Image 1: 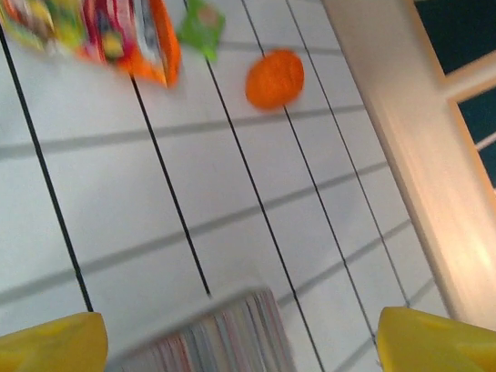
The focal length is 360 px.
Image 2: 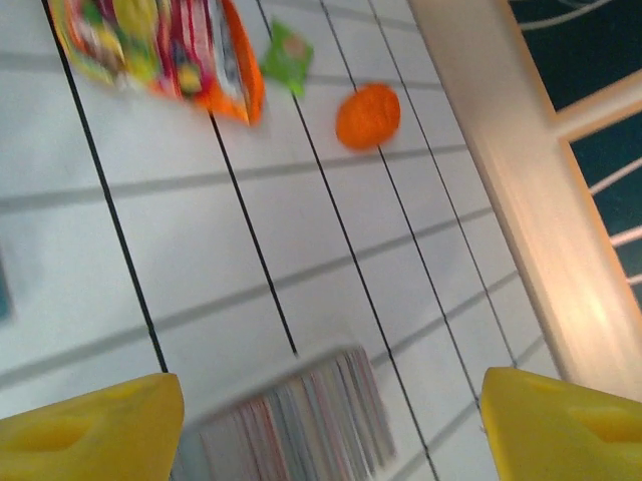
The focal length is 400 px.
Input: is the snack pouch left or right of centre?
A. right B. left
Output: B
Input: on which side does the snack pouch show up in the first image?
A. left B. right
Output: A
